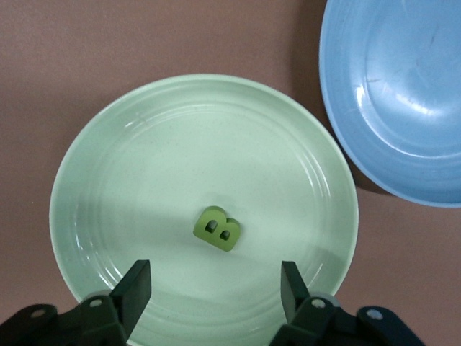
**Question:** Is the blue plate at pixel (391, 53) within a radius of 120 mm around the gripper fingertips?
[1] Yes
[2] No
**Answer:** [2]

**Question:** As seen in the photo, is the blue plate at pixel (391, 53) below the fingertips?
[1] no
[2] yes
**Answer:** [1]

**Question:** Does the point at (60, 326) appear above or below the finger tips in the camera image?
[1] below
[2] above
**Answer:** [1]

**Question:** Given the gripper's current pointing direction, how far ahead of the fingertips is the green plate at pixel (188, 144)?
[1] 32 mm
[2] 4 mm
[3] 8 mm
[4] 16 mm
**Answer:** [1]

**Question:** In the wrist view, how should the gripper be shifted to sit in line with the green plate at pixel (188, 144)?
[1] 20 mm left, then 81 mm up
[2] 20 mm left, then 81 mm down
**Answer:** [1]

